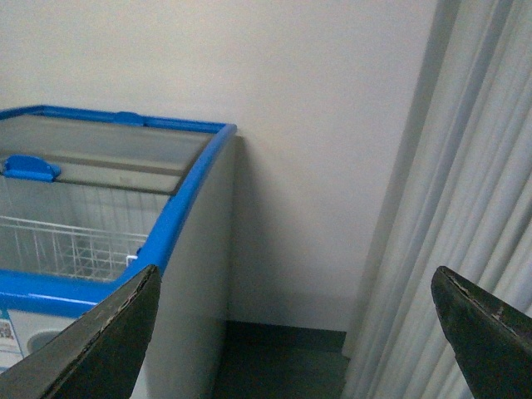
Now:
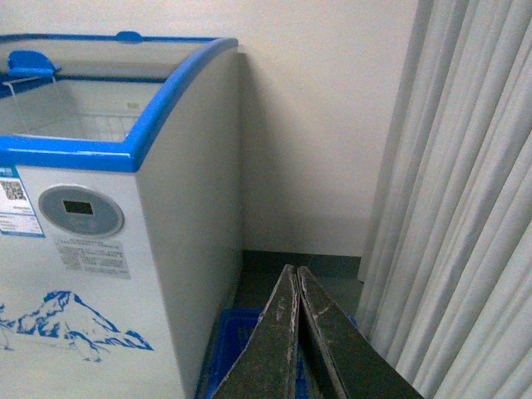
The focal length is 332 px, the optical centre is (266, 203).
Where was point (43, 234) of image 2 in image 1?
hidden
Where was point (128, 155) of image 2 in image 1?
hidden
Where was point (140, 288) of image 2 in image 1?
out of view
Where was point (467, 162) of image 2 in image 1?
hidden
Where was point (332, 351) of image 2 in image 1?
on the gripper
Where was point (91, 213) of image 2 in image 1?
hidden
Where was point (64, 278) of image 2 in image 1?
out of view
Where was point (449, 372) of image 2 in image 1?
out of view
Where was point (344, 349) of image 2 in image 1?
on the gripper
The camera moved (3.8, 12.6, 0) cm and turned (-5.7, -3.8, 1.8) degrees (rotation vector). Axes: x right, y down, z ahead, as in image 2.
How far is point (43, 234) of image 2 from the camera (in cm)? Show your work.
Same point in image 1: hidden, so can't triangulate
Estimated depth: about 42.9 cm
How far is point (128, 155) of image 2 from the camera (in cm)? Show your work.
Same point in image 1: hidden, so can't triangulate
Estimated depth: about 35.3 cm
